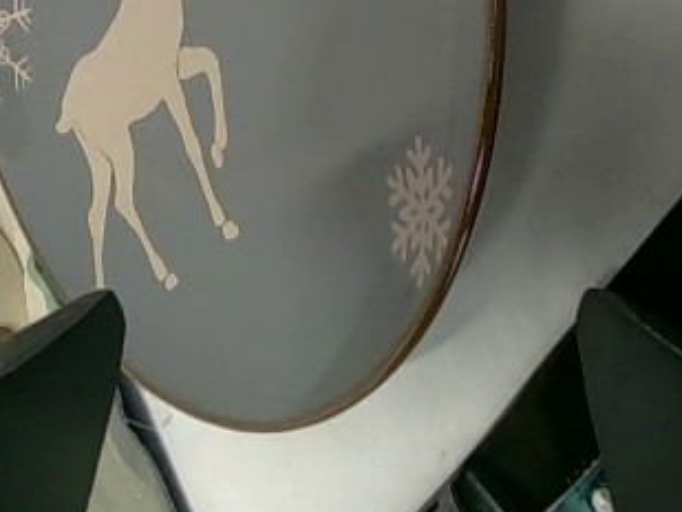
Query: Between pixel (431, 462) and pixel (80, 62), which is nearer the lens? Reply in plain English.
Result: Pretty sure it's pixel (431, 462).
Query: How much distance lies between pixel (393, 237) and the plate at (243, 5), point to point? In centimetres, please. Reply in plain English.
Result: It's about 6.6cm.
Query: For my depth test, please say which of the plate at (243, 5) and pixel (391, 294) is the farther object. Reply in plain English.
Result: Farther: the plate at (243, 5)
